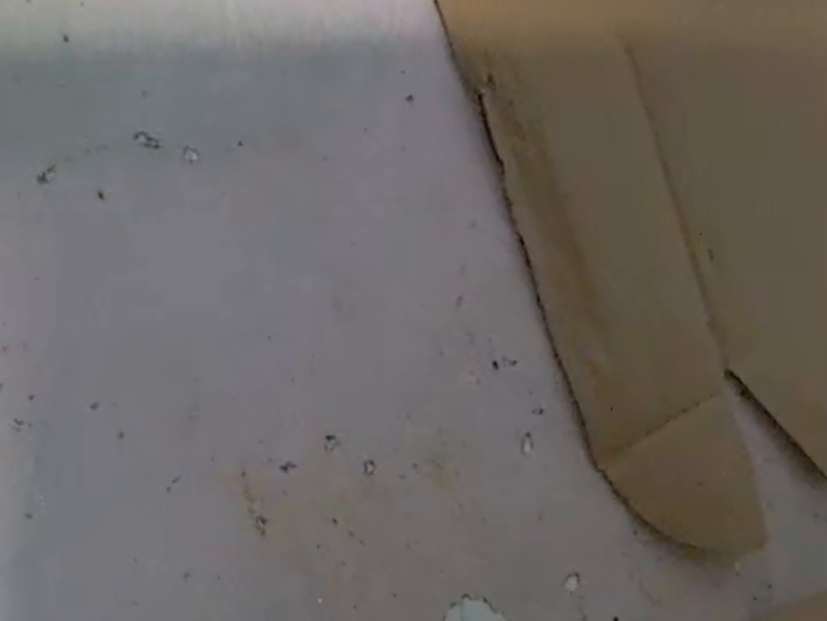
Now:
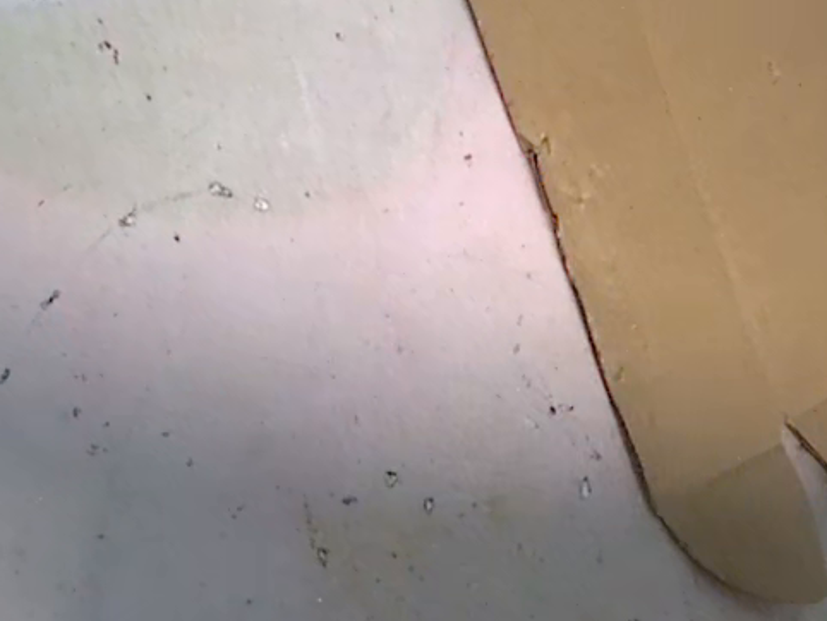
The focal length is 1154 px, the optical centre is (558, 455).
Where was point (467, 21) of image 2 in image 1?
out of view
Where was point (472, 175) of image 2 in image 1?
[415, 119]
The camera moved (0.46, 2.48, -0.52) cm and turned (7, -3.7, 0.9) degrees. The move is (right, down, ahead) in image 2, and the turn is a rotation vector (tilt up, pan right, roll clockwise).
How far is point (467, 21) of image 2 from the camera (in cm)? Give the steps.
Same point in image 1: out of view, so can't triangulate
Estimated depth: about 29.1 cm
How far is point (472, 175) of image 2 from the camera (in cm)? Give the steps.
Same point in image 1: (415, 119)
Lens distortion: small, but non-square pixels can throw off triangulation
Estimated depth: about 28.7 cm
